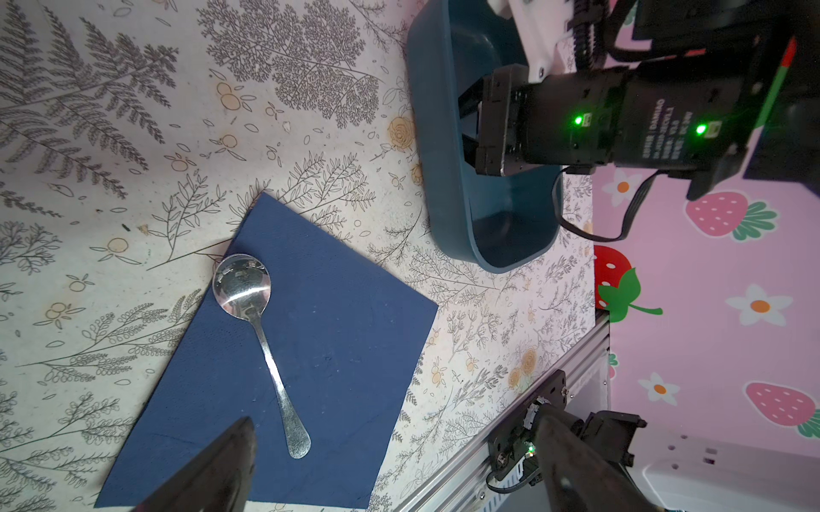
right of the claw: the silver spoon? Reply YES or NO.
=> NO
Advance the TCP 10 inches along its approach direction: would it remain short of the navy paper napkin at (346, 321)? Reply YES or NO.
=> NO
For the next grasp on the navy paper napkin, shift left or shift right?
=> left
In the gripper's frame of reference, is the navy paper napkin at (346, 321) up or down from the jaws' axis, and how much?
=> 2.5 inches down
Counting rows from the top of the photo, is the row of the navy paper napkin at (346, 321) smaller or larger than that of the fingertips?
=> smaller
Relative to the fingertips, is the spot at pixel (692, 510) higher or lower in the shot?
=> lower
